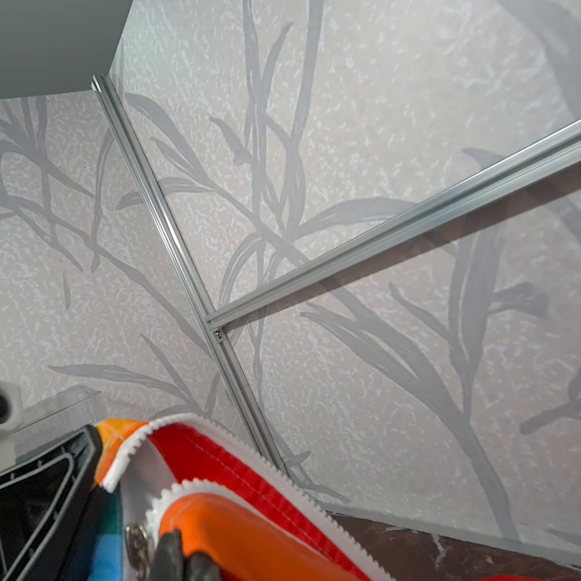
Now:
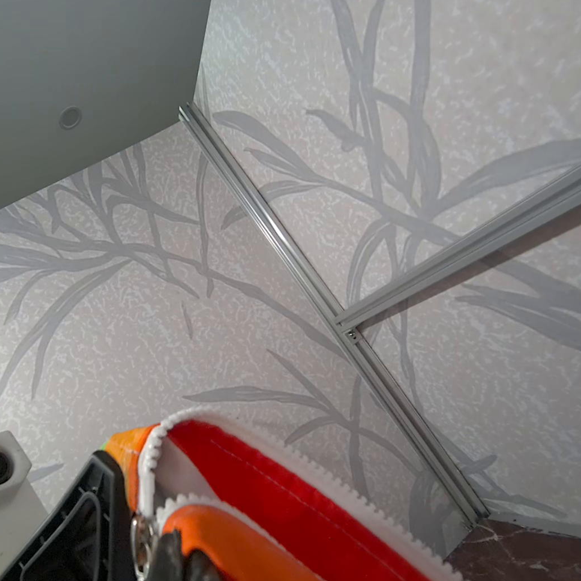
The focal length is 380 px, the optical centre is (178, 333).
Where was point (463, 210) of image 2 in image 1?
[316, 238]
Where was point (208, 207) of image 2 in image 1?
[107, 184]
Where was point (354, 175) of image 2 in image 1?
[240, 188]
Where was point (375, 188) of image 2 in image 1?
[254, 204]
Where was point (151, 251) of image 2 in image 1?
[39, 210]
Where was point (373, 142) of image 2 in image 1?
[259, 162]
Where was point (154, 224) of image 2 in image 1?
[46, 184]
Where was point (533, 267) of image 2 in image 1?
[355, 296]
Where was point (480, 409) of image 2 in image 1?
[305, 411]
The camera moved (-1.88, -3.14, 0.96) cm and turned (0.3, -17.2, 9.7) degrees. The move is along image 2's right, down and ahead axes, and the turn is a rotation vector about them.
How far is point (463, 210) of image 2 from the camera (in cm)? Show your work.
In image 1: (316, 238)
Lens distortion: small, but non-square pixels can throw off triangulation
Depth ≈ 47.3 cm
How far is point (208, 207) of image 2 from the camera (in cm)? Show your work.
In image 1: (107, 184)
Lens distortion: small, but non-square pixels can throw off triangulation
Depth ≈ 80.9 cm
